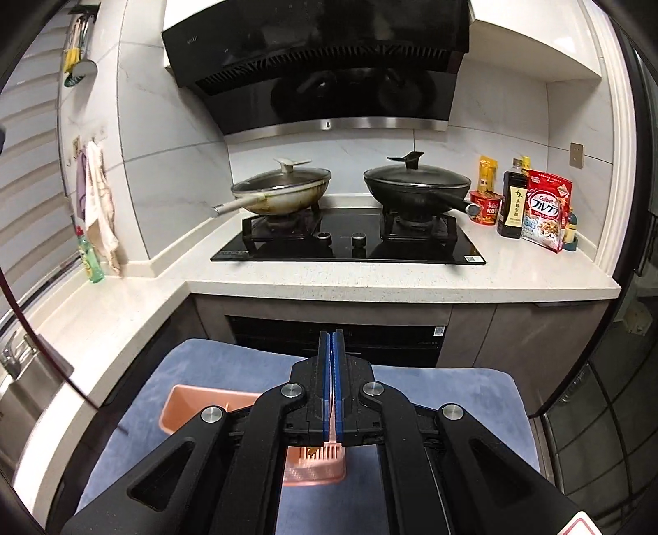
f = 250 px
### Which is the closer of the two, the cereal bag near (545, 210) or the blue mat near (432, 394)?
Comparing the cereal bag near (545, 210) with the blue mat near (432, 394), the nearer to the camera is the blue mat.

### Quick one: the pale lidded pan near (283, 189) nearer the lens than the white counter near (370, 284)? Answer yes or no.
No

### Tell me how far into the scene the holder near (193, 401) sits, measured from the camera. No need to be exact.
From the look of it, the holder near (193, 401) is 237 millimeters from the camera.

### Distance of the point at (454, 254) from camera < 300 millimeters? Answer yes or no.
No

